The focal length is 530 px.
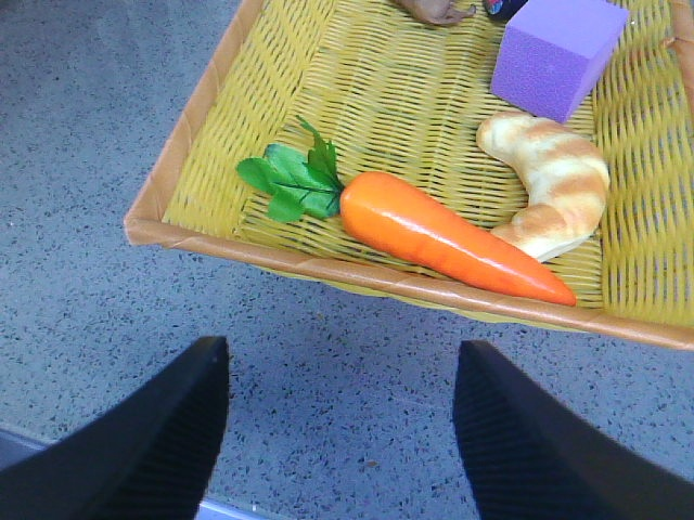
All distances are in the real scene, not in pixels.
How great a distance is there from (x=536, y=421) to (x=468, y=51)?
38.1 centimetres

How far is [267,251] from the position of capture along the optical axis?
0.756 ft

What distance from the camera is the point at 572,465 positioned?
0.069 meters

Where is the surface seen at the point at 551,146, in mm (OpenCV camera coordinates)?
(124, -60, 320)

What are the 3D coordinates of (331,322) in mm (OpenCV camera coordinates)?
(-7, 43, 303)

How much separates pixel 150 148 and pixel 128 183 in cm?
3.1

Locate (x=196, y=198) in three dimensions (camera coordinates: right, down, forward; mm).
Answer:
(-73, -24, 265)

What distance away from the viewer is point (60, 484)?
0.201ft

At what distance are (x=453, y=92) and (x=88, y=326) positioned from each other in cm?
28.6

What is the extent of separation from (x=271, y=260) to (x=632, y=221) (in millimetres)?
211

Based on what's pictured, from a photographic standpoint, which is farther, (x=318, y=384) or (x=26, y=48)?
(x=26, y=48)

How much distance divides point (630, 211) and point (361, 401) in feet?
0.622

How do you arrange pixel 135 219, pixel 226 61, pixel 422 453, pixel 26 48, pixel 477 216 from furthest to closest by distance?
pixel 26 48 → pixel 477 216 → pixel 226 61 → pixel 422 453 → pixel 135 219

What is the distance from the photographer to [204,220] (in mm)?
269

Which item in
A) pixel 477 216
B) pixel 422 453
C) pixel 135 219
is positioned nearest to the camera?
pixel 135 219

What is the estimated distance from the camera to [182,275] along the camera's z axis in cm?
31.6

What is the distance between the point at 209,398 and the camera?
3.59 inches

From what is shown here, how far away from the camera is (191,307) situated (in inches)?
12.06

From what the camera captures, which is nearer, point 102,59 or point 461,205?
point 461,205

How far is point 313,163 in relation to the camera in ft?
1.029

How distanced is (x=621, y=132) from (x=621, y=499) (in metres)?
0.343

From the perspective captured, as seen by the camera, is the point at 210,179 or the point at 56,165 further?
the point at 56,165

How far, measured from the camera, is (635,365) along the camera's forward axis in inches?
11.77
